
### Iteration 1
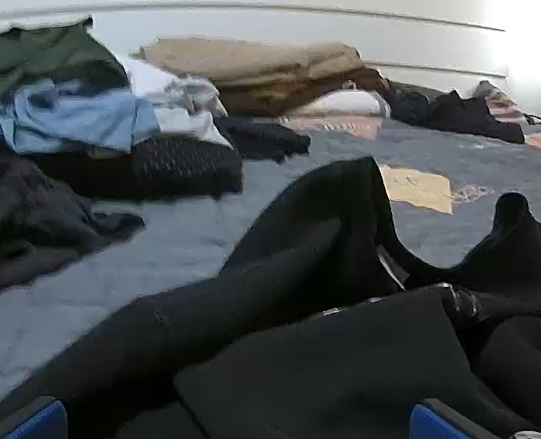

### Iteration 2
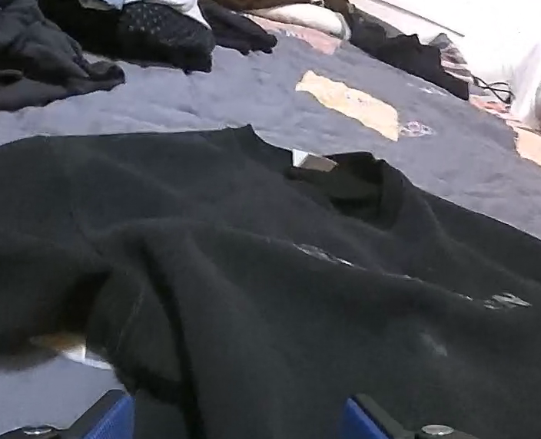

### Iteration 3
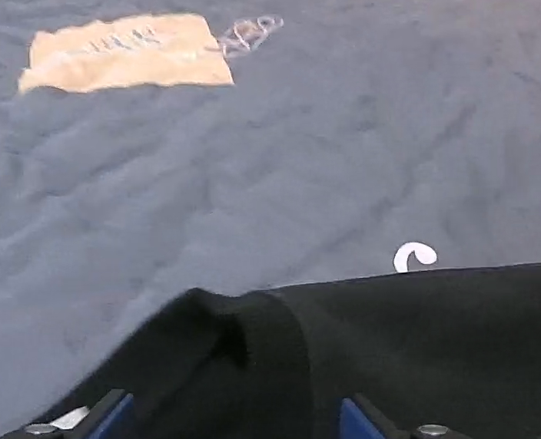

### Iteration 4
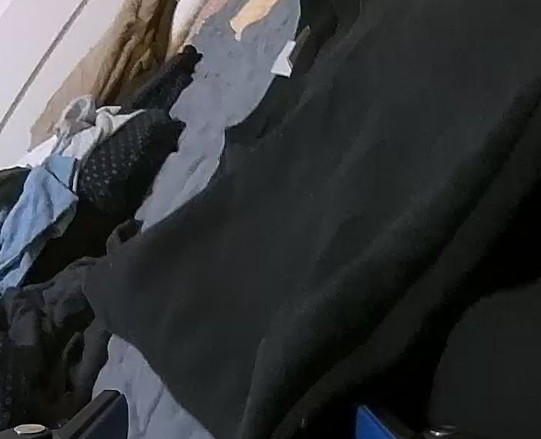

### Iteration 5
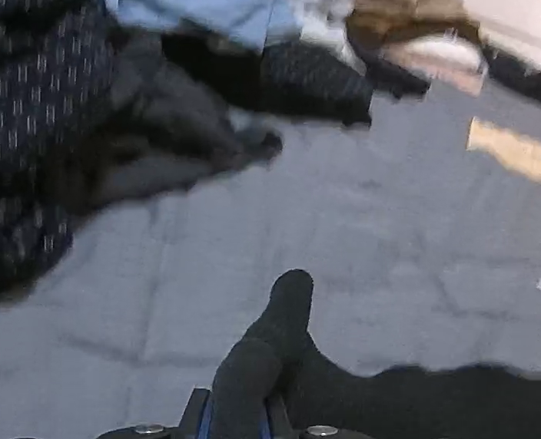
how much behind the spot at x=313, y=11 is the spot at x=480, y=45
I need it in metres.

0.76 m.

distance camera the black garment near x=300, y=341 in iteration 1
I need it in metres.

0.30 m.

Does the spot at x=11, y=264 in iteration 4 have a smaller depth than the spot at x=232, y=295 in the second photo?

No.

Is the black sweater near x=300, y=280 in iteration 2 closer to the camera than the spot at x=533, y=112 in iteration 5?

Yes.

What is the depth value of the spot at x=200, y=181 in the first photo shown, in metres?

0.82 m.

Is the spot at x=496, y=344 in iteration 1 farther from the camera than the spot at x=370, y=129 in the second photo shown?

No.

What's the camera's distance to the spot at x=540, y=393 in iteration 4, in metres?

0.12 m.

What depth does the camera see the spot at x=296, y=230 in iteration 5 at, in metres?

0.39 m.

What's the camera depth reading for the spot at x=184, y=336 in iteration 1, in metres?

0.32 m.

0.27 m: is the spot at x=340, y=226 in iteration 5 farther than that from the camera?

Yes.

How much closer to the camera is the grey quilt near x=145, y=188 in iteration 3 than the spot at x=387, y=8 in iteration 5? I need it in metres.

0.93 m.

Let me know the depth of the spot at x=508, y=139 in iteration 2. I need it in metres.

1.20 m.

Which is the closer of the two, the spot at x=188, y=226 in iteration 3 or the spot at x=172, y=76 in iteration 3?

The spot at x=188, y=226 in iteration 3.

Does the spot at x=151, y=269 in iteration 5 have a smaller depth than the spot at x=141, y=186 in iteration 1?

Yes.

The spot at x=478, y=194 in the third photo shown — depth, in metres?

0.32 m.

